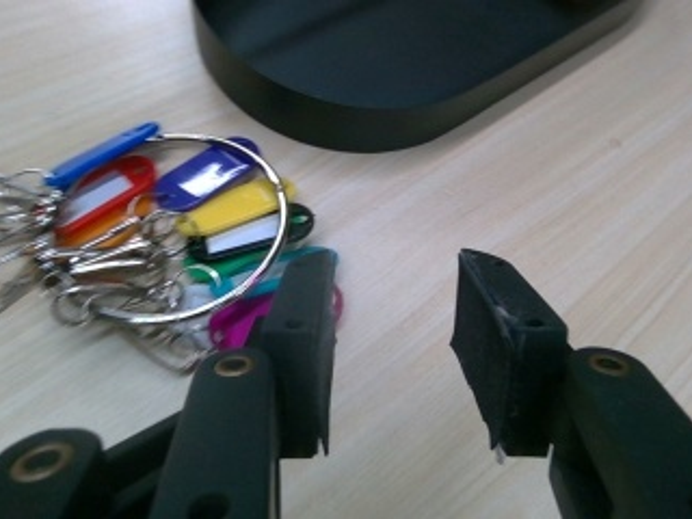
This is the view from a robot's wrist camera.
Depth reading at point <584, 245>?
About 8.1 inches.

Compute the depth of point <102, 295> in camera coordinates.
Roughly 6.0 inches from the viewpoint.

How far does the camera sit from point <520, 115>?
9.1 inches.

What's the depth to point <182, 284>?
The camera is 6.4 inches from point <182, 284>.

Which one is farther, camera-wise: point <247, 280> or point <658, 405>?
Looks like point <247, 280>.

